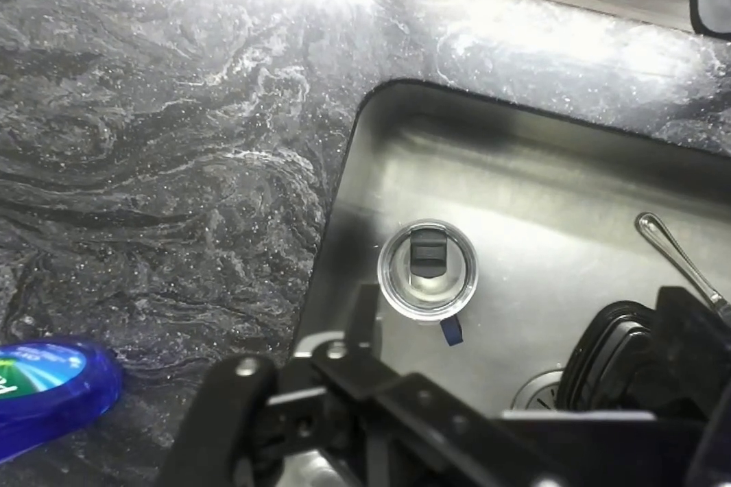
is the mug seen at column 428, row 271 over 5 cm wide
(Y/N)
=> Y
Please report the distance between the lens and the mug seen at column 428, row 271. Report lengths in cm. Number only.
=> 43.6
